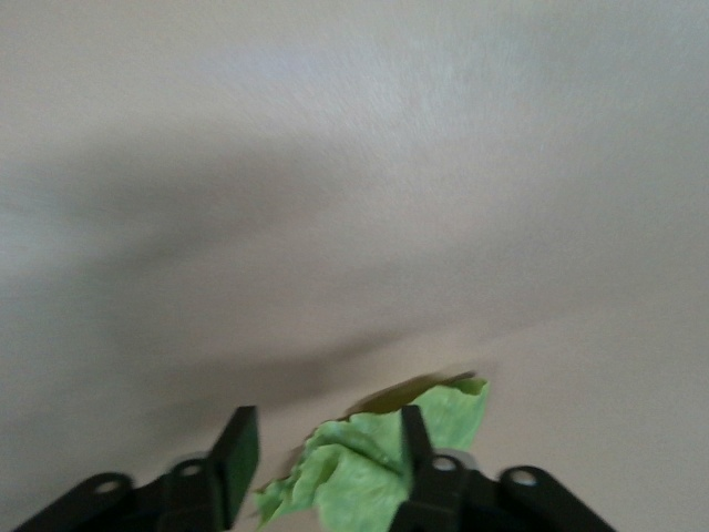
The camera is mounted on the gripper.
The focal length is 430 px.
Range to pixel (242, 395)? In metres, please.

approximately 0.214 metres

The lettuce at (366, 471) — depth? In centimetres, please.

approximately 22.9 centimetres

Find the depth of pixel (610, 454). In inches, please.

approximately 10.3 inches

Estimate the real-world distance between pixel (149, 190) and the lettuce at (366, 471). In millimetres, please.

approximately 177 millimetres

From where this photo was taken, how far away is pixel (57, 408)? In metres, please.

approximately 0.201 metres

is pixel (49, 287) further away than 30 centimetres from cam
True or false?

false

